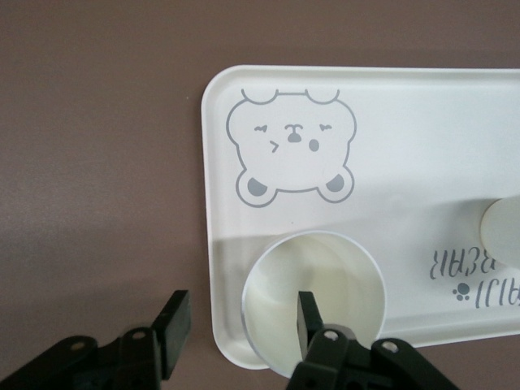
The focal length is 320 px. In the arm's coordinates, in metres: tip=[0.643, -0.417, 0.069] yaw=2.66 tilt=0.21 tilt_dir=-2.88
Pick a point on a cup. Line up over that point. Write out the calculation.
Cup: pixel (500, 219)
Going straight down, the gripper lands at: (242, 317)
Error right in the image ≈ 0.211 m
Error up in the image ≈ 0.045 m
Image right, in the arm's axes = (cos(yaw), sin(yaw)) = (cos(2.66), sin(2.66)) = (-0.886, 0.463)
Image up, in the arm's axes = (-sin(yaw), cos(yaw)) = (-0.463, -0.886)
Move = error right × image right + error up × image up = 0.211 × (-0.886, 0.463) + 0.045 × (-0.463, -0.886) = (-0.208, 0.058) m
Goal = tip + move = (0.643, -0.417) + (-0.208, 0.058) = (0.435, -0.359) m
Length of the move = √((-0.208)² + 0.058²) = 0.216 m
Lined up already (within 0.02 m)? 0.216 ≥ 0.02, so no
